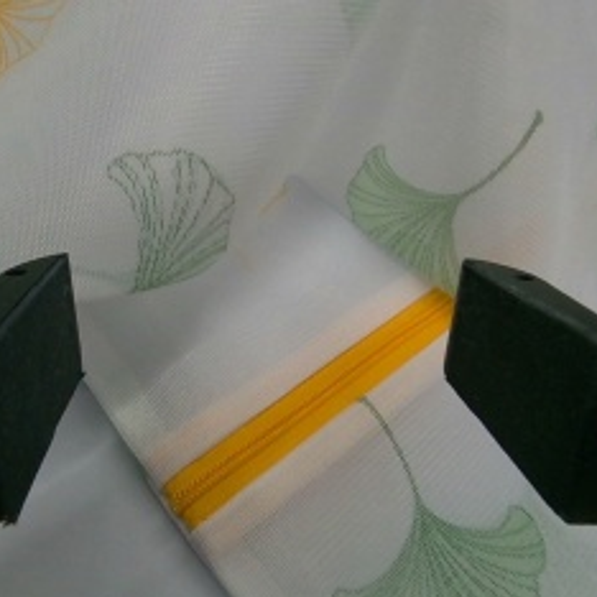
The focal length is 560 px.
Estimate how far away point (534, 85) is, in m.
0.21
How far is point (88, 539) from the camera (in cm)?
12.1
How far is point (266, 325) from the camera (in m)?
0.16
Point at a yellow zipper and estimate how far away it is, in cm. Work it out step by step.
Pixel: (312, 404)
Edges: (298, 387), (326, 423)
Size in the image = sqrt((326 - 298)^2 + (423 - 387)^2) = 46 px
Physical size ≈ 1.2 cm
Distance from the camera = focal length * physical size / size in the image = 560 * 1.2 / 46 = 14.6 cm
